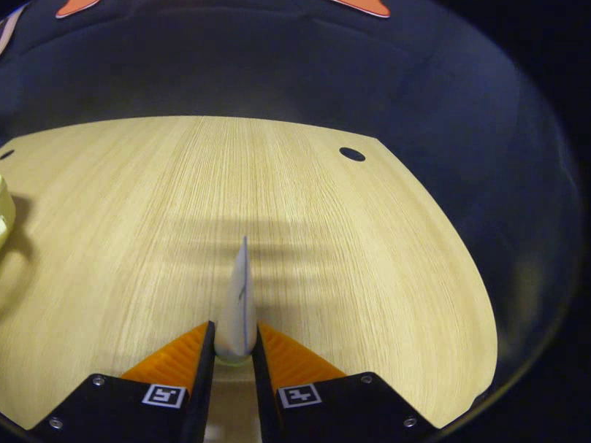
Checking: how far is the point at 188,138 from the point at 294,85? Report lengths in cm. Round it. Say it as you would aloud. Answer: Twenty-three centimetres.
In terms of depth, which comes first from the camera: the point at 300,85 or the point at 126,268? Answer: The point at 126,268.
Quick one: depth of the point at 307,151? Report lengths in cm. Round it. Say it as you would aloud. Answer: Thirty-seven centimetres.
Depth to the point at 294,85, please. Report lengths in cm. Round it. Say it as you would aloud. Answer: Thirty-eight centimetres.
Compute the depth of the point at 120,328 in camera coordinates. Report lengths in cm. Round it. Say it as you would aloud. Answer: Thirteen centimetres.
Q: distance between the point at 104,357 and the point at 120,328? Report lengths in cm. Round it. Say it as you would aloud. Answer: Three centimetres.
